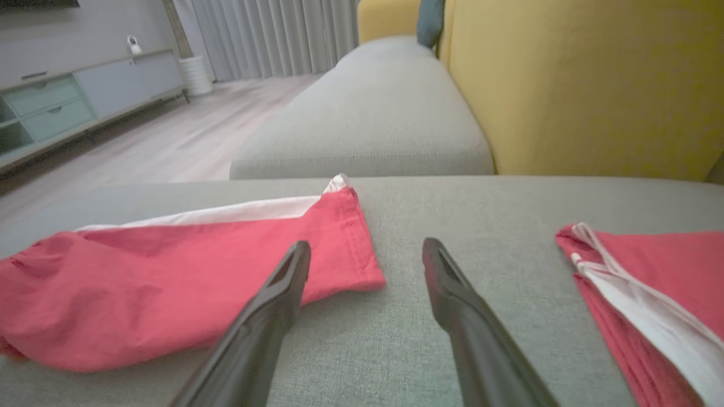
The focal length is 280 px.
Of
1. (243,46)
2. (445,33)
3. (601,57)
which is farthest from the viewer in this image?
(243,46)

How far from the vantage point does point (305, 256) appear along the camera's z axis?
101 mm

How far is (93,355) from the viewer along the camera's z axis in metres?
0.17

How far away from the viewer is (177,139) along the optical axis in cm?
185.4

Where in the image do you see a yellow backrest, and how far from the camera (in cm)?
(565, 84), 37.5 cm

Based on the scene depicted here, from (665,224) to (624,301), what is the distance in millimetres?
161

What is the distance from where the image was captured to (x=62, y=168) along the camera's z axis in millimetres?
1663

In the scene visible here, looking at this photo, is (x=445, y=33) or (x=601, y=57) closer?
(x=601, y=57)

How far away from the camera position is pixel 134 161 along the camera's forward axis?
5.258 feet

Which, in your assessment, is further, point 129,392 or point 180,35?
point 180,35

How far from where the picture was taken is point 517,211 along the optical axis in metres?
0.28

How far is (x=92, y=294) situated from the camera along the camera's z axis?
0.18 meters

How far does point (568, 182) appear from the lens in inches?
13.21

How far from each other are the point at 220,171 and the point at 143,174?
0.46 meters

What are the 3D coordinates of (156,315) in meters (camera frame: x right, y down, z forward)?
(-0.137, 0.059, 0.182)

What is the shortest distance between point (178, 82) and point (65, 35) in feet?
2.74

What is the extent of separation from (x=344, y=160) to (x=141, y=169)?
153.4 cm

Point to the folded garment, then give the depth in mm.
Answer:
(170, 289), 211 mm

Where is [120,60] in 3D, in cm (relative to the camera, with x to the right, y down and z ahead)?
(-185.9, -127.7, 204.5)
